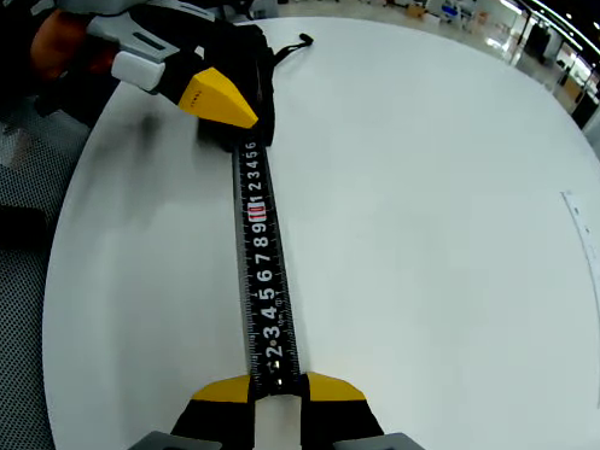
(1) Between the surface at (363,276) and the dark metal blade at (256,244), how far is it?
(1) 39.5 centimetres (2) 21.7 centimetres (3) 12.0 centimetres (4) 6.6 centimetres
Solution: (4) 6.6 centimetres
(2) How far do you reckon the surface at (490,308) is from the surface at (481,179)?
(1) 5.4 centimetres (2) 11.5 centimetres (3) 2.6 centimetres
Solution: (2) 11.5 centimetres
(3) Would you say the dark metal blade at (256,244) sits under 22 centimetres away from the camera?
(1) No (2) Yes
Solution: (2) Yes
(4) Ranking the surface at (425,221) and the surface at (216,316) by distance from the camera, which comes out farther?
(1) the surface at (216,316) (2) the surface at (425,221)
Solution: (2) the surface at (425,221)
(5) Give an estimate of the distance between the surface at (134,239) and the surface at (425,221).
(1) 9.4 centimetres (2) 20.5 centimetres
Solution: (2) 20.5 centimetres
